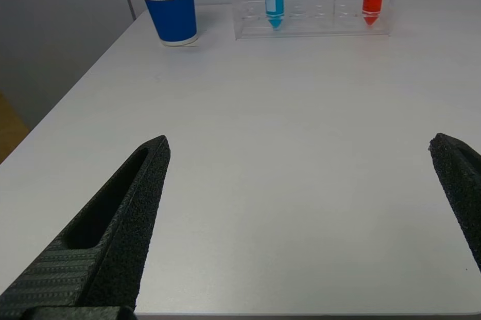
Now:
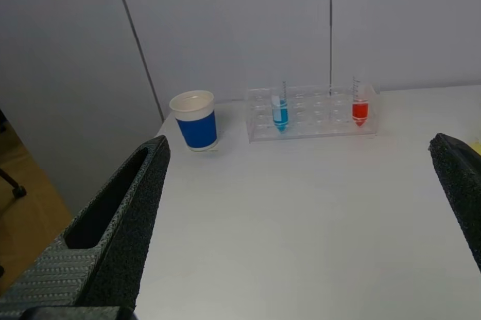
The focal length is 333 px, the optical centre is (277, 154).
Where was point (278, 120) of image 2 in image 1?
[271, 10]
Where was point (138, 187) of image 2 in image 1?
on the gripper
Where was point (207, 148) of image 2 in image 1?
[184, 43]
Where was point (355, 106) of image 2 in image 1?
out of view
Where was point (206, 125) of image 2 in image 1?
[183, 10]
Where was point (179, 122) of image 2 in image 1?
[148, 3]
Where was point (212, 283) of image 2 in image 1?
[177, 174]
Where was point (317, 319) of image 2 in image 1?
[312, 215]
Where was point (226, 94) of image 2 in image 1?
out of view
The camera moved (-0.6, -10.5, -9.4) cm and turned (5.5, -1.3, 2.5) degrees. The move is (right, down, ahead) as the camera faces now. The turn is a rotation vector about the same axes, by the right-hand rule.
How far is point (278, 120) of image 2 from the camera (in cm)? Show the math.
In image 1: (271, 10)
Lens distortion: small
Corrected for the turn = (271, 10) rotated by (-5.5, 1.3, -2.5) degrees = (273, 47)
Disparity in y = 47 - 120 = -73 px
Pixels from centre = 47 - 154 = -107 px
Depth = (focal length * move down - pixels from centre * move ahead) / disparity = (333 * (-10.5) - (-107) * (-9.4)) / (-73) = (-3496.5 - 1005.8) / (-73) = -4502.3 / (-73) = 61.7 cm
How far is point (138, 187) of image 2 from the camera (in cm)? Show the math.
In image 1: it moves with the camera, so can't triangulate
Depth by eye: about 9.2 cm
